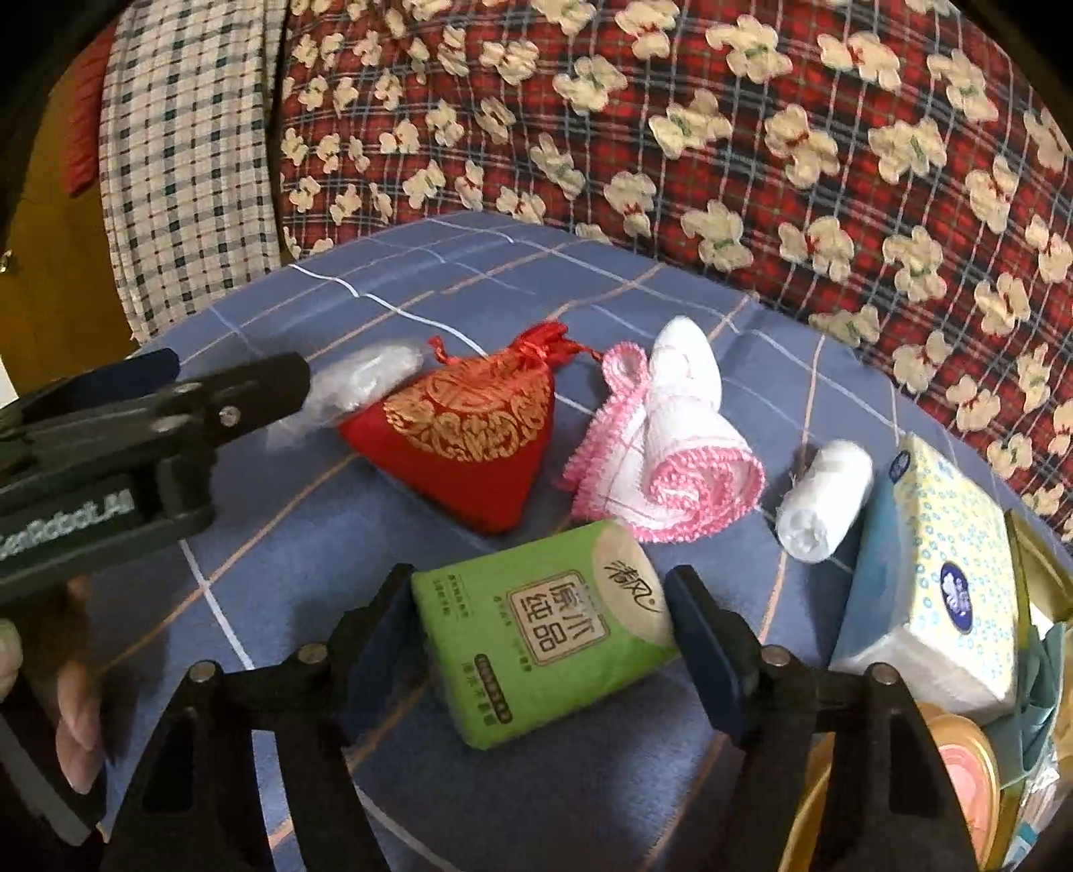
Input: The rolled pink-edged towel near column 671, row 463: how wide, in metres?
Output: About 0.065 metres.
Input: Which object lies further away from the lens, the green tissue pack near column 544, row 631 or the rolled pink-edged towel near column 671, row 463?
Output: The rolled pink-edged towel.
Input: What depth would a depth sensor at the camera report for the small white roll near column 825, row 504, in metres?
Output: About 0.144 metres.
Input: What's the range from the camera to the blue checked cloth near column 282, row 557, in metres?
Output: About 0.130 metres.
